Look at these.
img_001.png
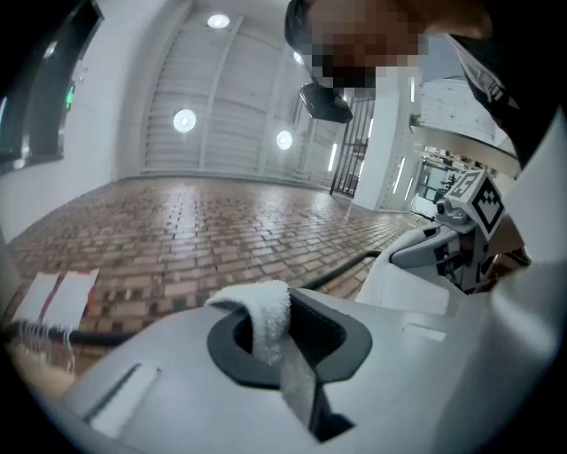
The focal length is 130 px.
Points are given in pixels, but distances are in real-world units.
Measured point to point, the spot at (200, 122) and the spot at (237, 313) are 409.9 centimeters apart.
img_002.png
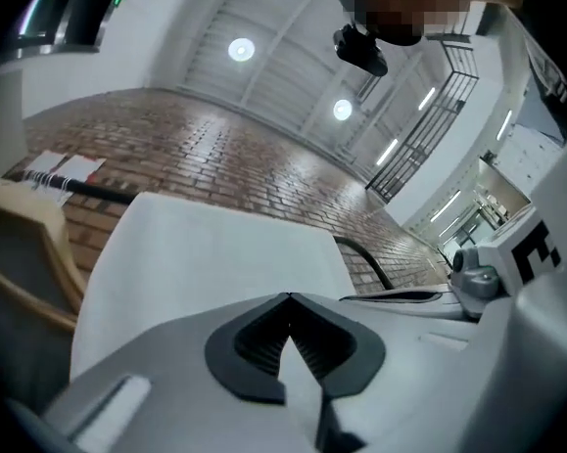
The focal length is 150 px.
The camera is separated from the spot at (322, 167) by 225.3 centimeters.
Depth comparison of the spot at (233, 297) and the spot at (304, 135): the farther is the spot at (304, 135).
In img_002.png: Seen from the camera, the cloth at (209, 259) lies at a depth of 18.8 centimeters.
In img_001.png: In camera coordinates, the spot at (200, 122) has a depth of 250.4 centimeters.
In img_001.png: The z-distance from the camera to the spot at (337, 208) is 212.5 centimeters.
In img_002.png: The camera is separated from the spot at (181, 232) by 19.1 centimeters.
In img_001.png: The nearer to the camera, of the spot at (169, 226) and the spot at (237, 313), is the spot at (237, 313).
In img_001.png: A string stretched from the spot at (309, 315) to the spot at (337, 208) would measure 226.0 centimeters.
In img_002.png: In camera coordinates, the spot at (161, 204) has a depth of 19.9 centimeters.
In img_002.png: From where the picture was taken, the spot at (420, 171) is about 247.8 centimeters away.
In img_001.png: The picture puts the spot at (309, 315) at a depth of 7.2 centimeters.
